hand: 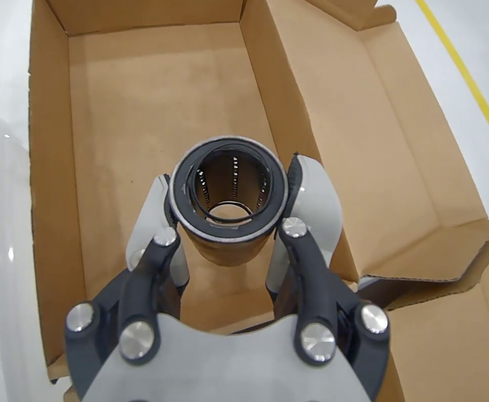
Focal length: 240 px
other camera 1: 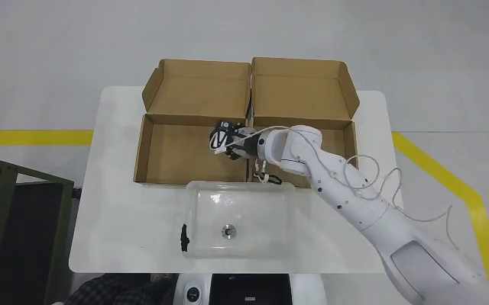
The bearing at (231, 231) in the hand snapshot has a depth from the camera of 10.1 cm.
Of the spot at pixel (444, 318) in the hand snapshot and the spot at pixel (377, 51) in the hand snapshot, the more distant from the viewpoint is the spot at pixel (377, 51) in the hand snapshot.
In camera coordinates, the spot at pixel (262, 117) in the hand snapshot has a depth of 26.8 cm.
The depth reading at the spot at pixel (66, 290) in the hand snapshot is 17.6 cm.
